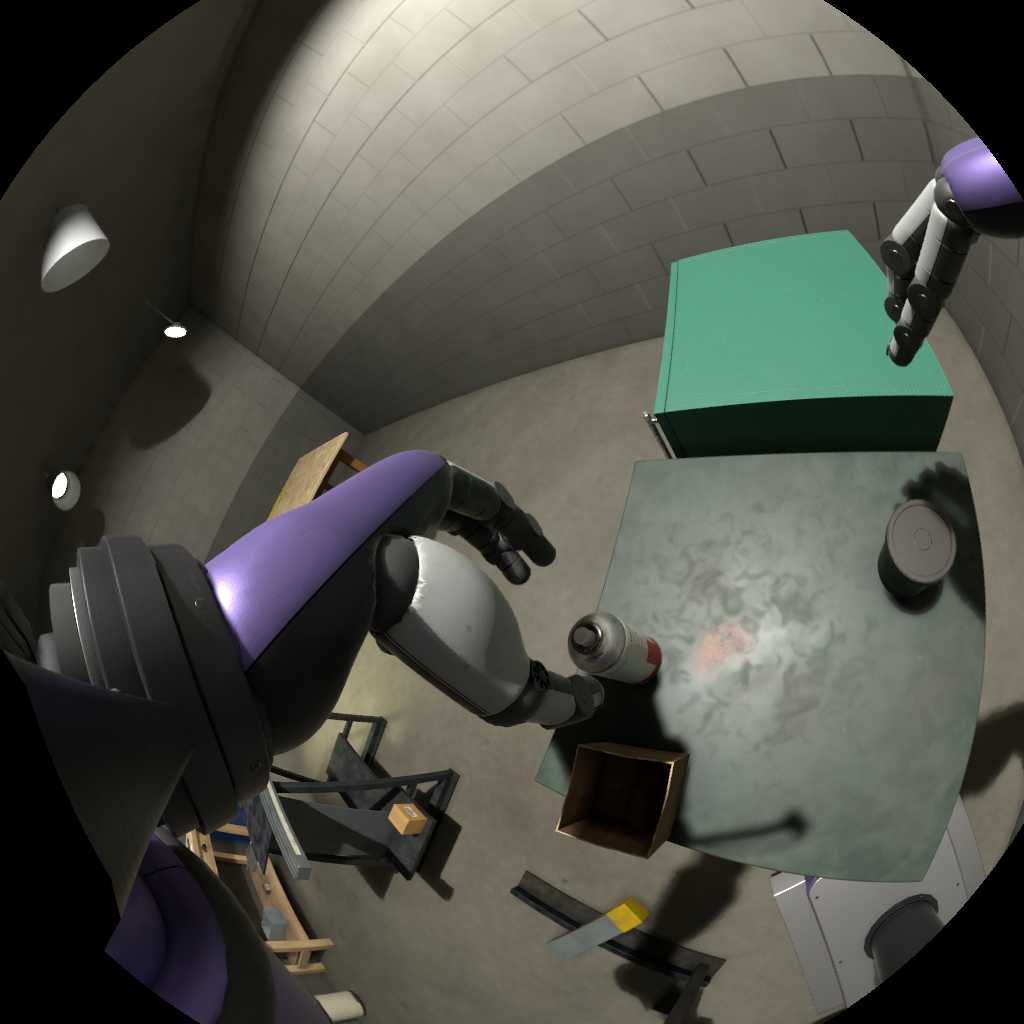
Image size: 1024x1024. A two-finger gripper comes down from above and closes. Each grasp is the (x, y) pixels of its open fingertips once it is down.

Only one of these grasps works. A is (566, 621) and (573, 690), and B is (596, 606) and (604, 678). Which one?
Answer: B

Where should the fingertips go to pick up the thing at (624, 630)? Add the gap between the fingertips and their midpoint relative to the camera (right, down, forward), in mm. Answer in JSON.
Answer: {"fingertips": [[583, 606], [615, 680]], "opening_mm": 88, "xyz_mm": [85, 127, 331]}

